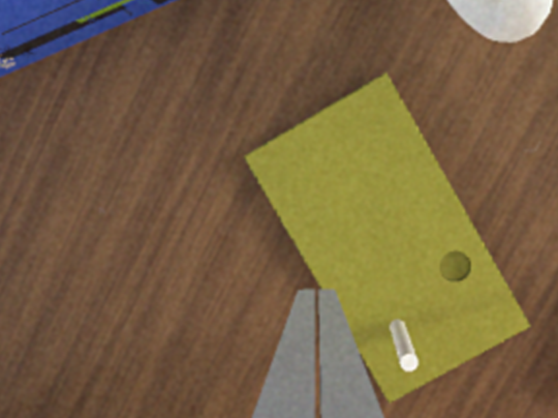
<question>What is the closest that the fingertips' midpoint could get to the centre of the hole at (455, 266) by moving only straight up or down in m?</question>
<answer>approximately 0.04 m</answer>
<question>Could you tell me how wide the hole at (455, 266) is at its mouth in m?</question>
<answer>approximately 0.01 m</answer>
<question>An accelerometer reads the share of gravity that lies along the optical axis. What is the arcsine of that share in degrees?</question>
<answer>approximately 82°</answer>
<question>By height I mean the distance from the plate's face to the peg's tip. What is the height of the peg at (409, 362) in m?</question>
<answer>approximately 0.03 m</answer>
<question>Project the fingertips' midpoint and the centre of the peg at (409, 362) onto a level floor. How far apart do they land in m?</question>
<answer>approximately 0.03 m</answer>
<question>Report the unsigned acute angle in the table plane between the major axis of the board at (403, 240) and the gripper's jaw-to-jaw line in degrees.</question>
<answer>approximately 60°</answer>
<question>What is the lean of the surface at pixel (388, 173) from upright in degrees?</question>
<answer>approximately 90°</answer>
